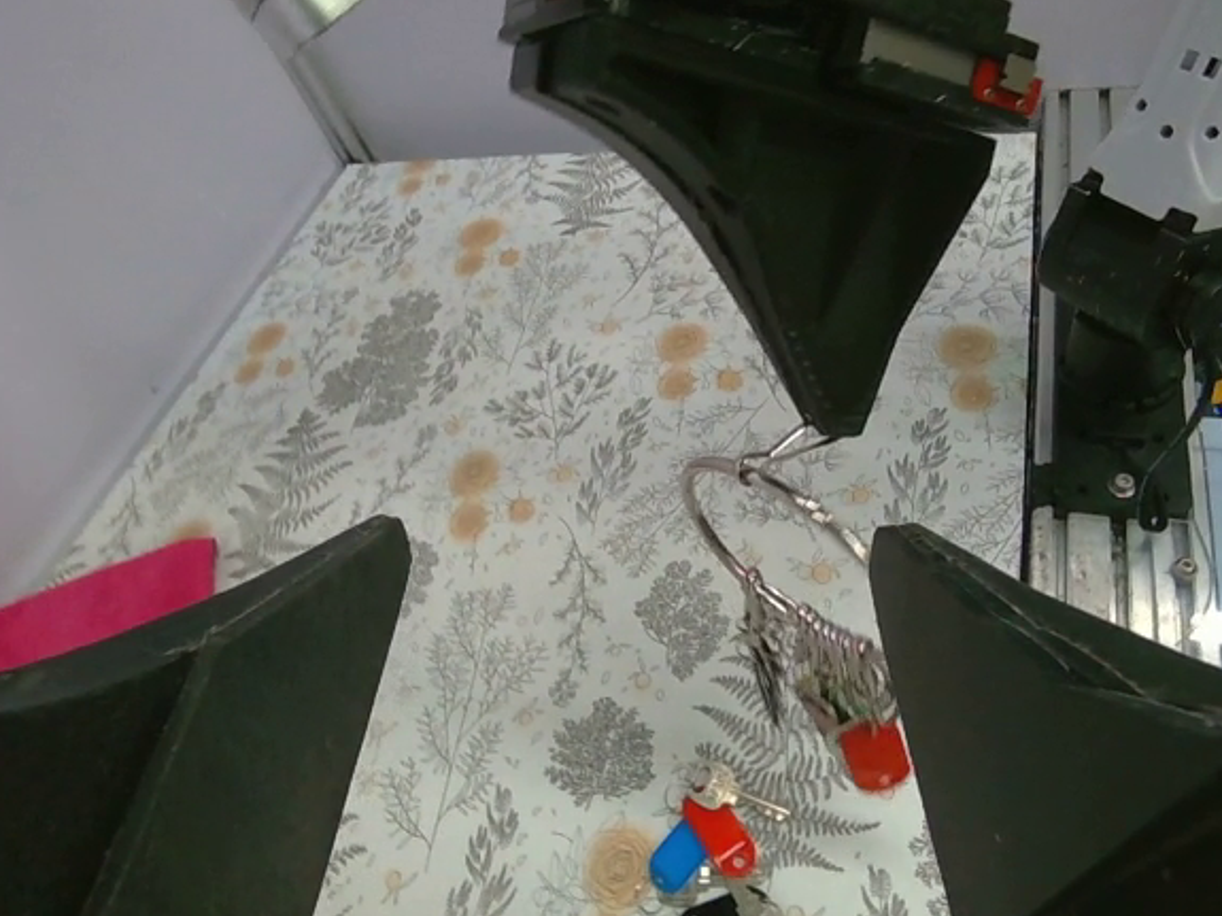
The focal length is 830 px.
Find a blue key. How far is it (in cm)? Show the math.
Location: (681, 855)
Endpoints: (655, 881), (698, 837)
Apparent size = √((698 - 655)² + (881 - 837)²) = 62 px
Real size ≈ 3.0 cm
Distance = focal length · real size / apparent size = 830 · 3.0 / 62 = 40.2 cm
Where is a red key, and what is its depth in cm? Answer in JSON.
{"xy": [723, 834], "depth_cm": 41.3}
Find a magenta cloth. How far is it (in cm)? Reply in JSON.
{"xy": [77, 615], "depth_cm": 58.7}
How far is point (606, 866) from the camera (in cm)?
42.2
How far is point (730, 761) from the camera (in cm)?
43.8
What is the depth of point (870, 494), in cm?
51.3
